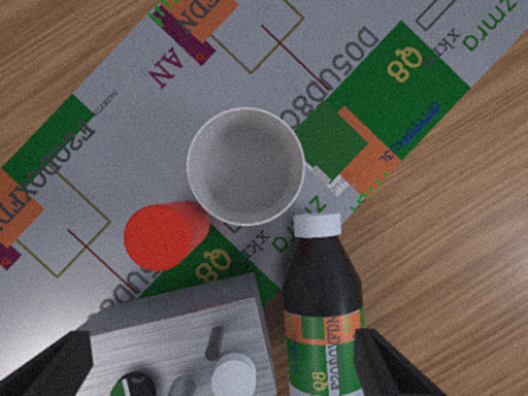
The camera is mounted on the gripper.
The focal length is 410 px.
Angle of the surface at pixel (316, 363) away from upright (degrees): 67
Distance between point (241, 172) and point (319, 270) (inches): 3.4
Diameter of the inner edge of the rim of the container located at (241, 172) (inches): 2.6
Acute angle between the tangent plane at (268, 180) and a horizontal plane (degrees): 0
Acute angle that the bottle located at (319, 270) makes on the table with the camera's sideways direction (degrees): 86
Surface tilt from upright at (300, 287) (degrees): 45
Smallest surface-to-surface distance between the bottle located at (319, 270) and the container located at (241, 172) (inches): 0.4
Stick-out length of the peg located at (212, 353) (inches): 1.1
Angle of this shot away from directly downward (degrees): 2
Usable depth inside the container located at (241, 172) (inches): 1.9
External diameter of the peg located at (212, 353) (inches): 0.3
